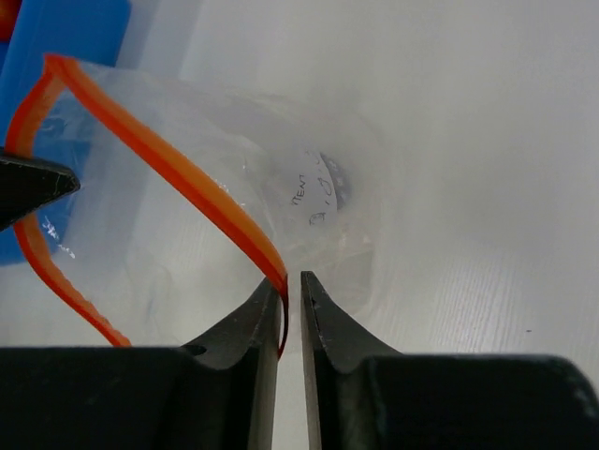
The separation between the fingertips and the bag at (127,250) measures 32.8 cm.
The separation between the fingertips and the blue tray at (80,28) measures 38.3 cm.
